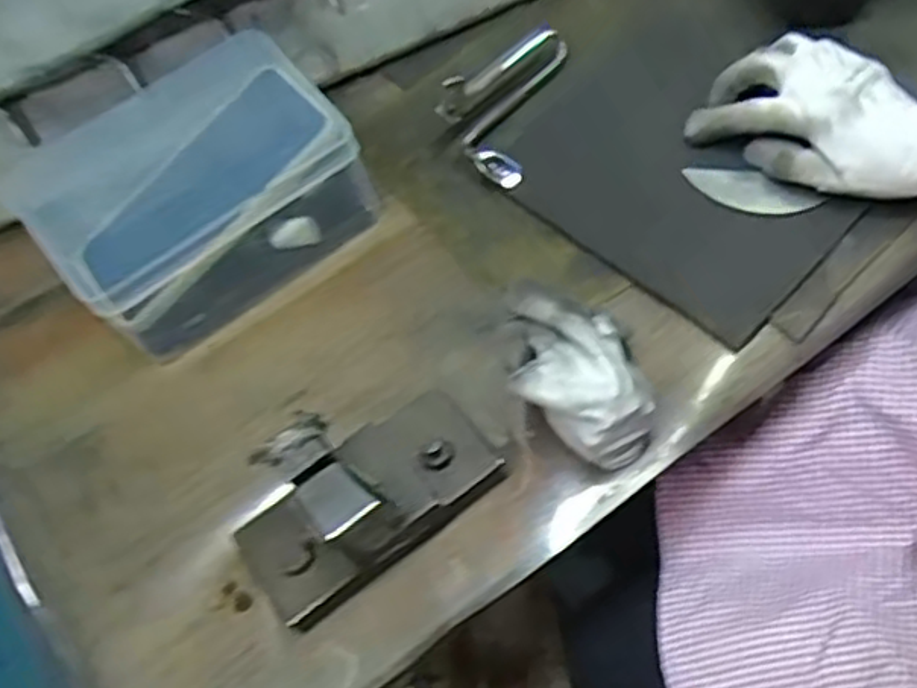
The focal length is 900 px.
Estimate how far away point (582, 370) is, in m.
0.438
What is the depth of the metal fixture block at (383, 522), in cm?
44.2
